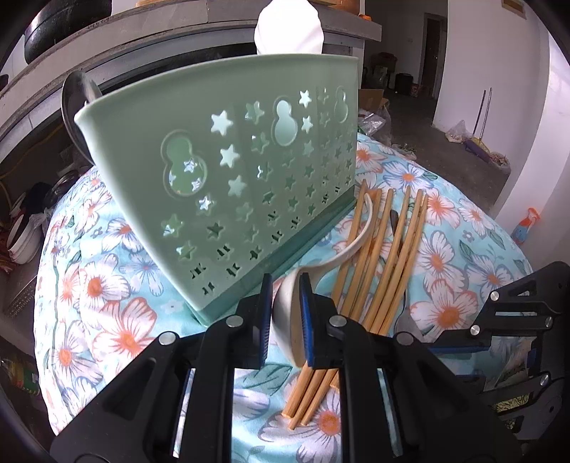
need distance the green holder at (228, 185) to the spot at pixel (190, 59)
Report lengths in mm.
548
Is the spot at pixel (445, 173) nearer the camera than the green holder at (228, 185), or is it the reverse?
green holder at (228, 185)
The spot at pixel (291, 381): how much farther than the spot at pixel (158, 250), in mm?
25
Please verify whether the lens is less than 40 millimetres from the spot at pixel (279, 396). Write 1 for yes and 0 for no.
0
